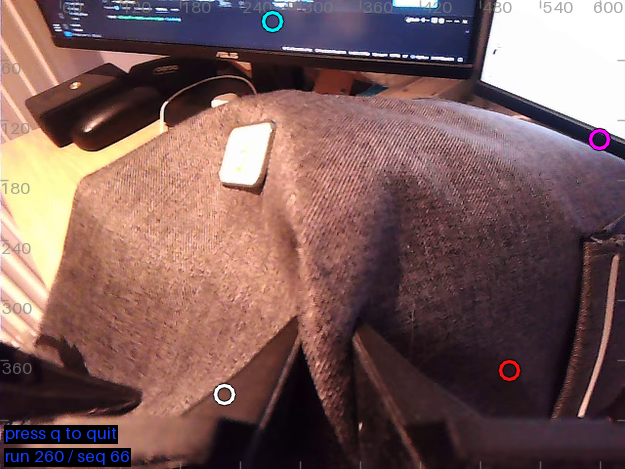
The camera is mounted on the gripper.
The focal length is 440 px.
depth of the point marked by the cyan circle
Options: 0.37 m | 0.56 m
0.56 m
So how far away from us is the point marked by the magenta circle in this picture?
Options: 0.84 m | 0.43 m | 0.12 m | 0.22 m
0.43 m
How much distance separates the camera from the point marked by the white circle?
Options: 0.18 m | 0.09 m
0.09 m
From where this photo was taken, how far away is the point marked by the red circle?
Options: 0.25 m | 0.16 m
0.16 m
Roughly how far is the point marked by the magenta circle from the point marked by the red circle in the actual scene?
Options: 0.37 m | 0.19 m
0.37 m
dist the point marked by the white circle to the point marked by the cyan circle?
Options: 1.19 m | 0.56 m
0.56 m
